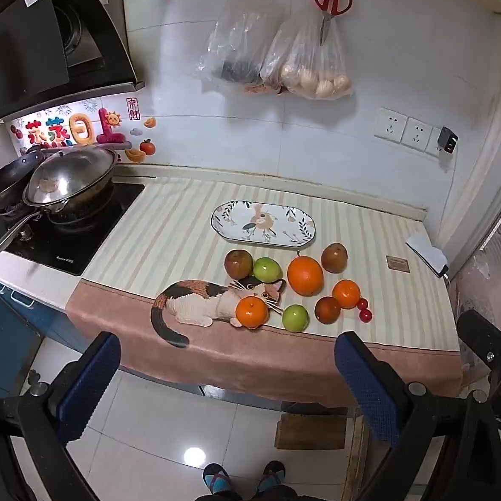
To stop the small orange seen at (x=251, y=309) from being pushed sideways into the brown fruit seen at (x=334, y=257), which side of the small orange seen at (x=251, y=309) should a stopper go on, left or right, as the camera sees it?
=> Right.
From the camera's view, the space between the small orange seen at (x=251, y=309) and the brown fruit seen at (x=334, y=257) lies on which side of the small orange seen at (x=251, y=309), right or left?
=> Right.
